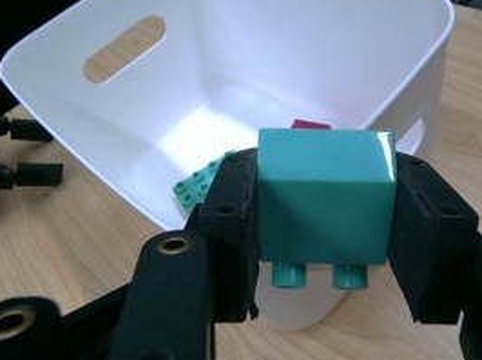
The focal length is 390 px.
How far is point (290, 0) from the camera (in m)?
0.286
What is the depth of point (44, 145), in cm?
44.8
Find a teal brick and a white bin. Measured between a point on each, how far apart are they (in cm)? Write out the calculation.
Teal brick: at (323, 199), depth ≈ 9.6 cm
White bin: at (180, 62), depth ≈ 37.2 cm
Difference across the image ≈ 15.6 cm
Depth difference = 37.2 − 9.6 = 27.6 cm
Straight-line distance = √(difference across the image² + depth difference²) = √(15.6² + 27.6²) = 31.7 cm
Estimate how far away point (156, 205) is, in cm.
34.4
